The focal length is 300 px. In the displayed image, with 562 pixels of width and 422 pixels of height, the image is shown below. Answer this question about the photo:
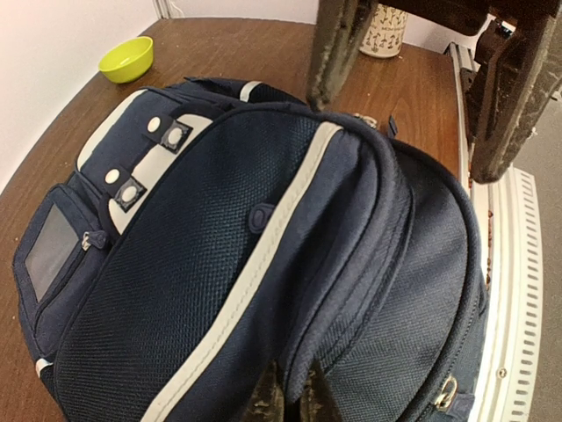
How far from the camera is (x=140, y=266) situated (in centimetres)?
14.3

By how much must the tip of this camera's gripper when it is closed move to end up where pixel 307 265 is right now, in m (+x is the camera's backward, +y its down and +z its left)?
(-0.011, -0.037, -0.006)

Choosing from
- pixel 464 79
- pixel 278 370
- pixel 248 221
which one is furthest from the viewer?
pixel 464 79

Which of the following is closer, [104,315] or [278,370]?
[278,370]

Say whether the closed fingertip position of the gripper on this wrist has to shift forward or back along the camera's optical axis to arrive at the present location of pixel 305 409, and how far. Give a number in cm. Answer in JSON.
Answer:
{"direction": "back", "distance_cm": 2.7}

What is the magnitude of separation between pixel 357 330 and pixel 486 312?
253mm

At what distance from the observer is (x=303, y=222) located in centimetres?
10.9

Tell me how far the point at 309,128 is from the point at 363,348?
90mm

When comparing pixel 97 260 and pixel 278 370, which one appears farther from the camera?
pixel 97 260

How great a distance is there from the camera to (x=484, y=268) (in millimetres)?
276

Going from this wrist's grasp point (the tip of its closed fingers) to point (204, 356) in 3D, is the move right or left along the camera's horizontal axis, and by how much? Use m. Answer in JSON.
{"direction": "left", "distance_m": 0.035}

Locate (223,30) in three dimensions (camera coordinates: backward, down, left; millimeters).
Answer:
(-530, -401, 137)

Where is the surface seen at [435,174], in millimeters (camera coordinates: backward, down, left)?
(-111, -19, -61)

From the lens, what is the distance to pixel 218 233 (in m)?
0.130

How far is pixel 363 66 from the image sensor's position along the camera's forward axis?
44.5 cm

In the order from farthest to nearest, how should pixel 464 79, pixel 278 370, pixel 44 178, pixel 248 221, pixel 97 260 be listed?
pixel 464 79, pixel 44 178, pixel 97 260, pixel 248 221, pixel 278 370

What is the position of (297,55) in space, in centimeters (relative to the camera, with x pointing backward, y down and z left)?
(-46.1, -28.5, -1.6)

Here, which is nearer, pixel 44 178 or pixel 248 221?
pixel 248 221

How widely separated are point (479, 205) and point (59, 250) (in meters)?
0.457

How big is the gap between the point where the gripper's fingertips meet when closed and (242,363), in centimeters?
2.0

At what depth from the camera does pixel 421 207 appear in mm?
104

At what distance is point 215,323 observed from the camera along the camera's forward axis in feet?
0.364

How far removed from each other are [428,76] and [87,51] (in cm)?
69.3

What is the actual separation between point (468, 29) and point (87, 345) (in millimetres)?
256

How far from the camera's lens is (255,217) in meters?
0.122

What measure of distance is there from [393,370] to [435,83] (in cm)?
49.2

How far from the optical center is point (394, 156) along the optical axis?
0.338 feet
